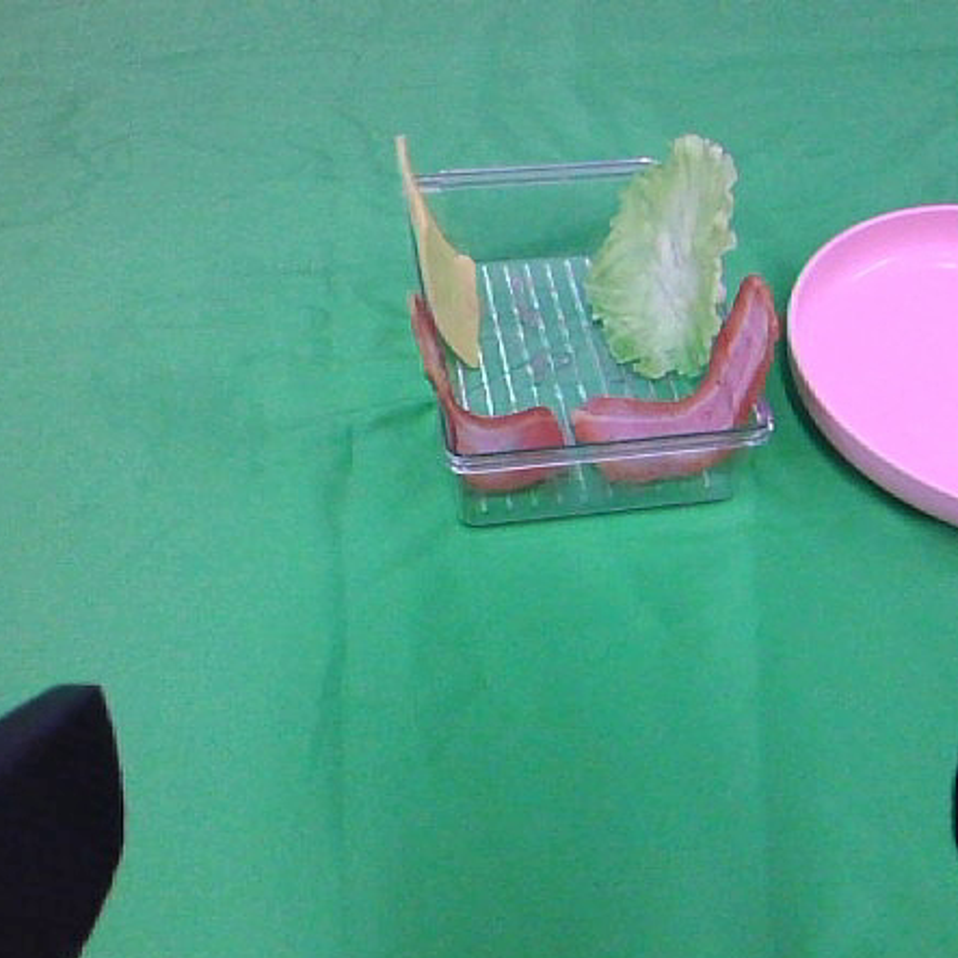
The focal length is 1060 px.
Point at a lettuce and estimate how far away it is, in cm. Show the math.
Location: (654, 286)
Edges: (639, 373), (683, 137)
Size in the image = sqrt((683 - 639)**2 + (373 - 137)**2) = 240 px
Actual size ~ 10.9 cm
Depth = focal length * actual size / size in the image = 1060 * 10.9 / 240 = 48.1 cm
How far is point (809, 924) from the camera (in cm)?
35.2
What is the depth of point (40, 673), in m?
0.396
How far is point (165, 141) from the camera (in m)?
0.615
